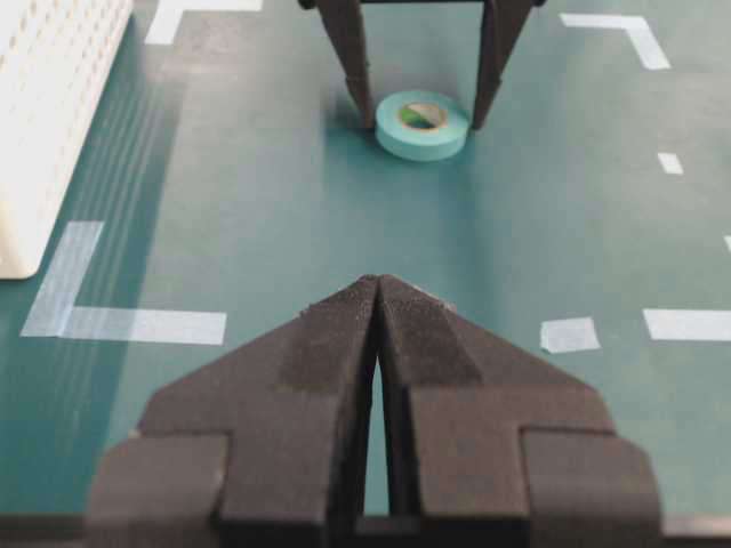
the spot at (27, 377) depth from viewpoint = 12.0 in
the spot at (296, 228) depth estimate = 14.7 in
distance camera to the spot at (90, 332) = 12.7 in
the spot at (123, 254) z-depth = 14.0 in
the spot at (363, 223) depth value = 15.0 in
